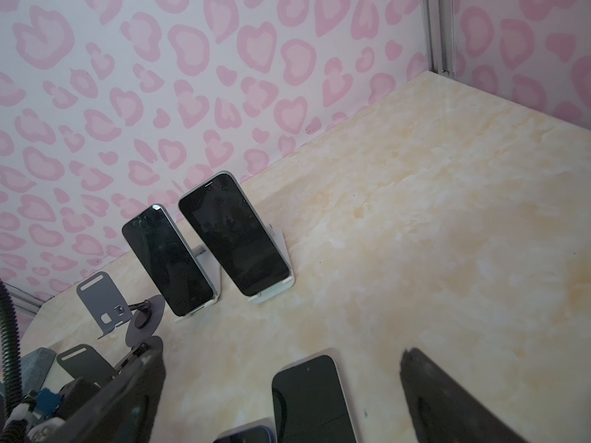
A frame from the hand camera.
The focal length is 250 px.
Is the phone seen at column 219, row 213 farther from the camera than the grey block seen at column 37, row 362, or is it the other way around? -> The grey block is further away.
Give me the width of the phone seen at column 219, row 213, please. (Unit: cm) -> roughly 7.0 cm
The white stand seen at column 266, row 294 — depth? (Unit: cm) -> About 32.3 cm.
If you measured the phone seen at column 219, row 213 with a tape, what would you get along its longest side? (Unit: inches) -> Best guess, 5.7 in.
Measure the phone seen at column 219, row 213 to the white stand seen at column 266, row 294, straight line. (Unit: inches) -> approx 4.6 in
